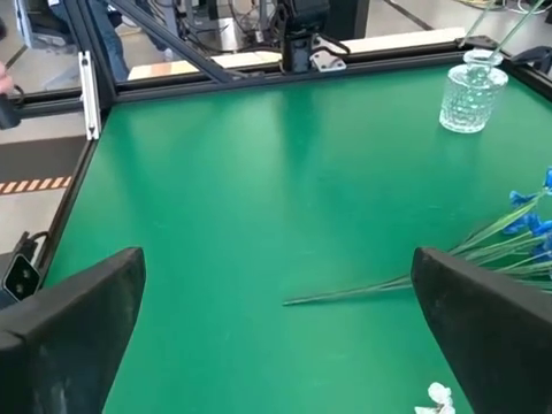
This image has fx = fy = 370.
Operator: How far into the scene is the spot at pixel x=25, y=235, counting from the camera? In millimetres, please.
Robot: Approx. 396 millimetres.
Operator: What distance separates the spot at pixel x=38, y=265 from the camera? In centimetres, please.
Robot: Approx. 40.7 centimetres.
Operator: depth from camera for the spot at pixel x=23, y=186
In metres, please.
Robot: Approx. 1.878 metres.
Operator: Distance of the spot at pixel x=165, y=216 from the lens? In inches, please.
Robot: Approx. 18.3 inches.
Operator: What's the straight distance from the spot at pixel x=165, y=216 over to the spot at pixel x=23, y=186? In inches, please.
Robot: Approx. 73.5 inches.
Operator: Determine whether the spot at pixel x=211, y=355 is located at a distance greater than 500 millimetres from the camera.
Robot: No.
